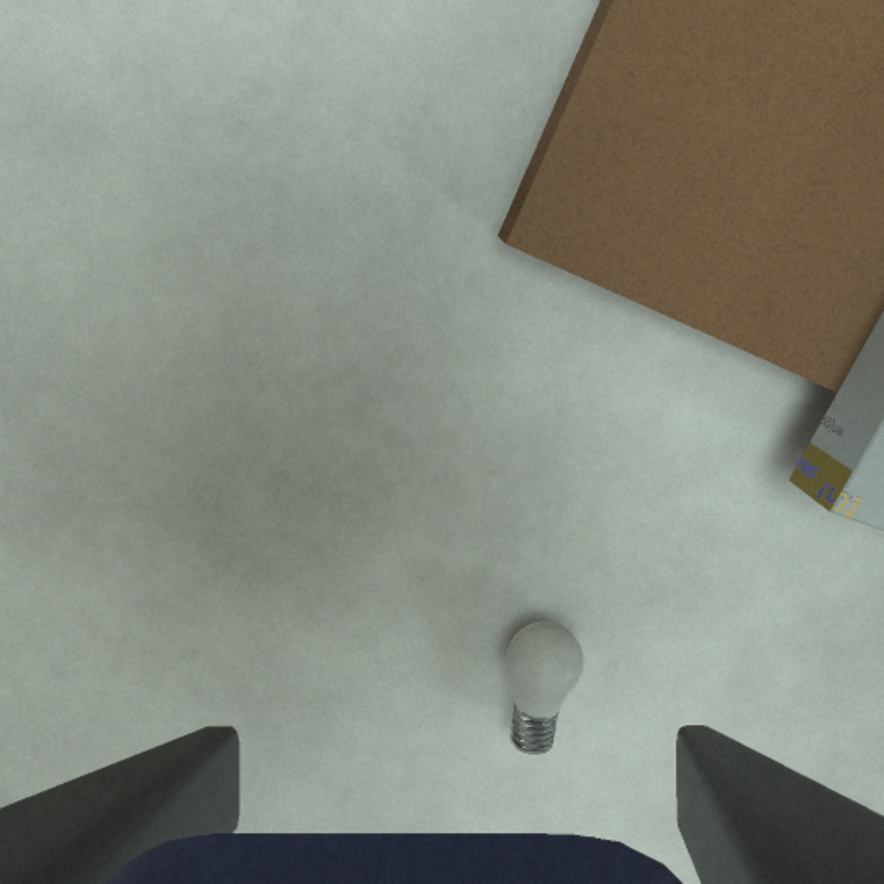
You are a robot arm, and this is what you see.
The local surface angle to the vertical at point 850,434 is 10°.
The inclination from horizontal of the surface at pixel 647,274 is 0°.
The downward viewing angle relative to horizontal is 70°.
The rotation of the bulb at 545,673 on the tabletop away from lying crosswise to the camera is 84°.
